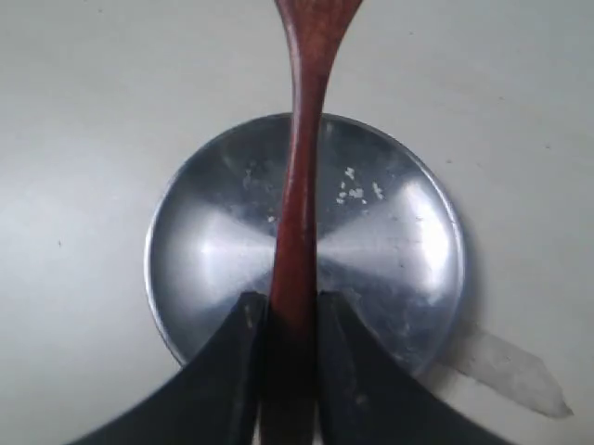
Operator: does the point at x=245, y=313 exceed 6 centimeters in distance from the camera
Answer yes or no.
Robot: yes
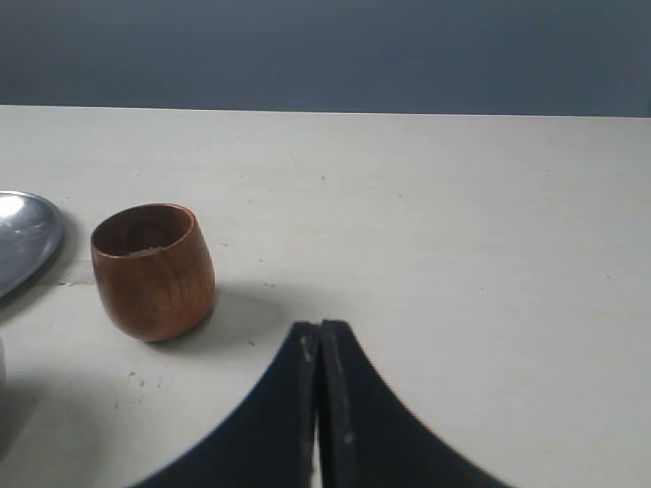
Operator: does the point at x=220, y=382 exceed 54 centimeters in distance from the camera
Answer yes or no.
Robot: no
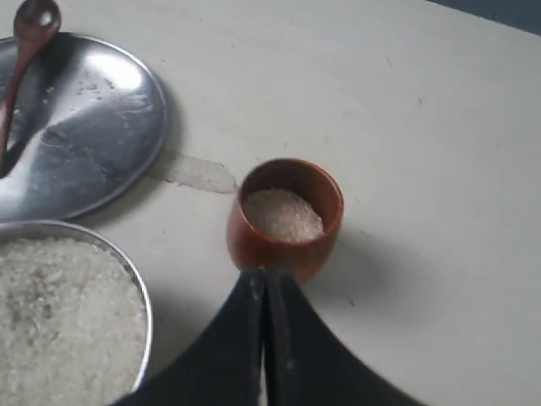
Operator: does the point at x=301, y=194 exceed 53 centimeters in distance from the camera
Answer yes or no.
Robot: no
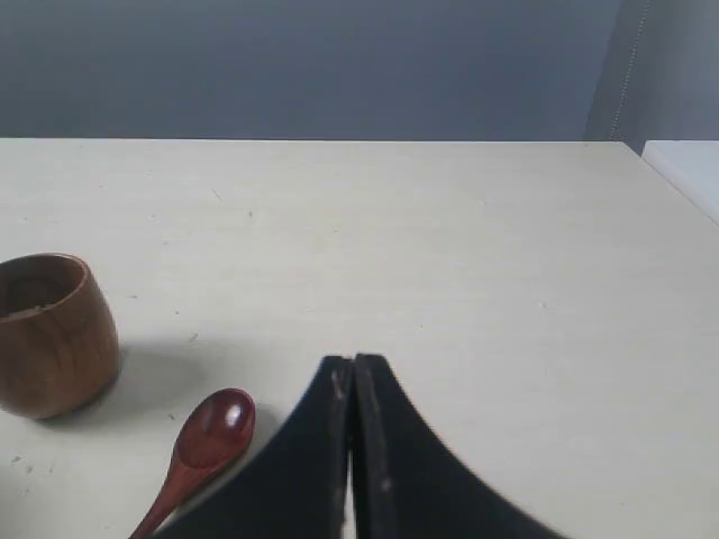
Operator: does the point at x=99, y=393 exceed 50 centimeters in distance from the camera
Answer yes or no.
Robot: no
